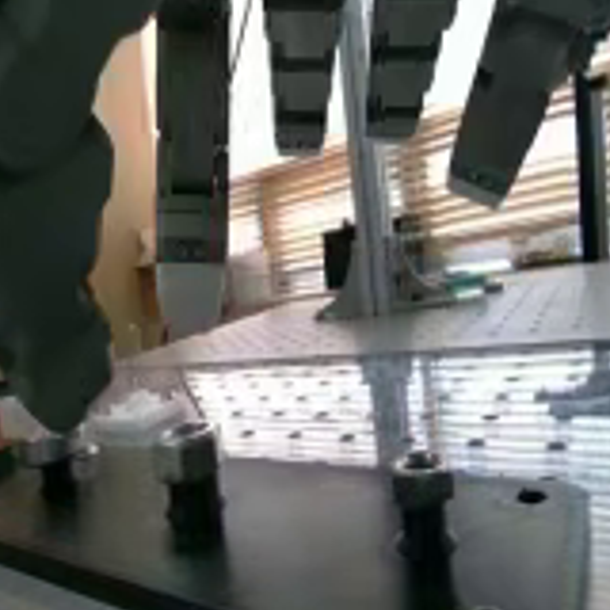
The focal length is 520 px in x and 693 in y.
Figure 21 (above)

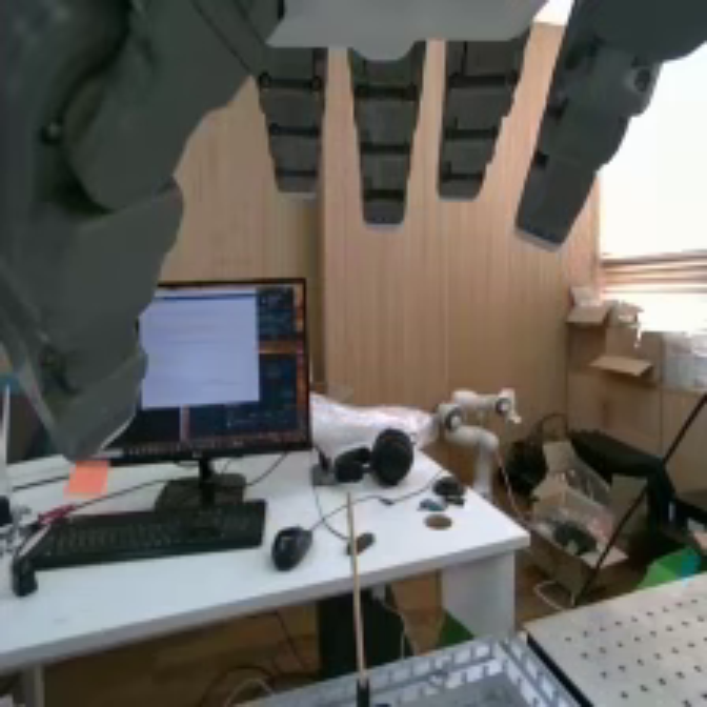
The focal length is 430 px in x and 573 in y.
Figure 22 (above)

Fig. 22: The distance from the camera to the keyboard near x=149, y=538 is 0.84 meters.
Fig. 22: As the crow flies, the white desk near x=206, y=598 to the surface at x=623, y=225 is 3.42 meters.
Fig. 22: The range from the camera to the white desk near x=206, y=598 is 0.69 meters.
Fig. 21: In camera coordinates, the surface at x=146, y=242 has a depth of 3.45 meters.
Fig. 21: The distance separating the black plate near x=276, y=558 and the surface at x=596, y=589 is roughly 0.07 meters.
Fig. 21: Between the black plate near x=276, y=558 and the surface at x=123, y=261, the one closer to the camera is the black plate near x=276, y=558.
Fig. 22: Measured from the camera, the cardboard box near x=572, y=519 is 2.09 meters away.
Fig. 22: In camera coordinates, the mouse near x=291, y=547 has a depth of 0.77 meters.
